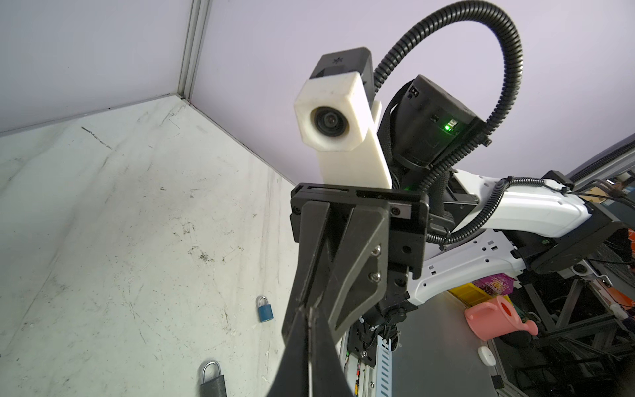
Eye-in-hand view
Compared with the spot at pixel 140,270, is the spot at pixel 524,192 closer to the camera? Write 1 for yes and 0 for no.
1

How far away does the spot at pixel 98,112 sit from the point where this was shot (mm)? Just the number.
513

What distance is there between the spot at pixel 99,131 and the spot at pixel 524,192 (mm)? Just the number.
752

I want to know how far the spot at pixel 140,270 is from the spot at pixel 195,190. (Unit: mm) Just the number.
195

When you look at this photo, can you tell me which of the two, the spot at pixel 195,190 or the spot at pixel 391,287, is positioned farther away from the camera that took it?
spot at pixel 195,190

